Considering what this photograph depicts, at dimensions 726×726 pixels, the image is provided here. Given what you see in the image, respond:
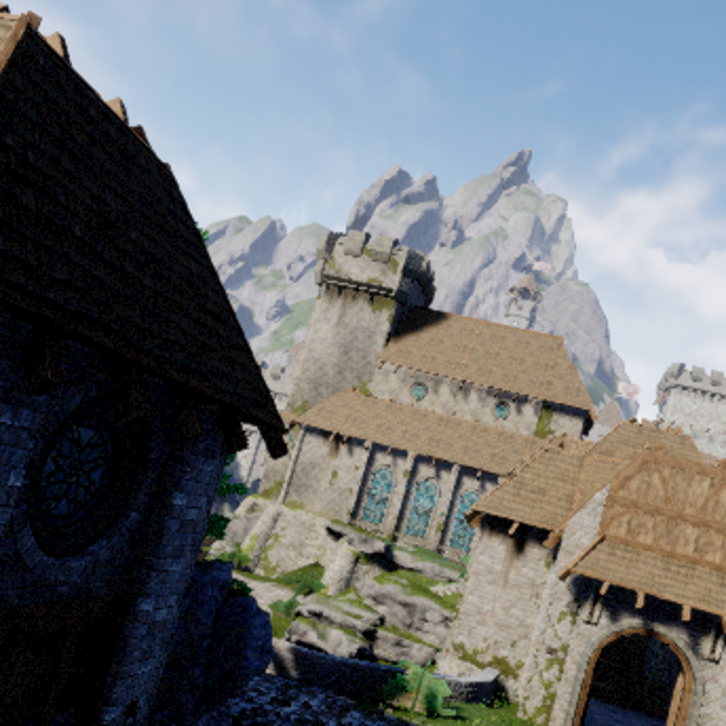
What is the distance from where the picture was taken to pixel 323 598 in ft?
92.9

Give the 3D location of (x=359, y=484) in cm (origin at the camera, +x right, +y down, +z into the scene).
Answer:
(-12, 818, 4356)

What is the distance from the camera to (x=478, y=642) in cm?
2296

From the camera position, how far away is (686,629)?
18844mm

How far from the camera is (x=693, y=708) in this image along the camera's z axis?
18.0 metres

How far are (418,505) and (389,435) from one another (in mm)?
5044

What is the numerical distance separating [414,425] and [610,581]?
85.9 ft

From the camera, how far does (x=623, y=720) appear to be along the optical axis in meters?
22.4

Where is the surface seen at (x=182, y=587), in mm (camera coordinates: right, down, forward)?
(-2671, 3406, 9908)

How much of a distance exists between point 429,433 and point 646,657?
2020cm

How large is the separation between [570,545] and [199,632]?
1276 cm

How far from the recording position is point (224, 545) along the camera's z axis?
4332cm

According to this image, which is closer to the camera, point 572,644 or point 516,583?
point 572,644

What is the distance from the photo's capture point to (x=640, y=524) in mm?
20049

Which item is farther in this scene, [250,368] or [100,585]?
[250,368]

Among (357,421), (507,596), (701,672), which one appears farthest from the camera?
(357,421)

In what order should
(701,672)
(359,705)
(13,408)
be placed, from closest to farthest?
(13,408), (359,705), (701,672)

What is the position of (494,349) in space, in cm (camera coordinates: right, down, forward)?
(966, -68, 4883)

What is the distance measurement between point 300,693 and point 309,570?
25112mm

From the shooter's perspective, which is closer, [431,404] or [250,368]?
[250,368]

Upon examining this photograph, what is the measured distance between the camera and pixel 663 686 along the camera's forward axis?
25.1m

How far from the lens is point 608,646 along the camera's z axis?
2782cm

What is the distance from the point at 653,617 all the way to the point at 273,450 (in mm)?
14417
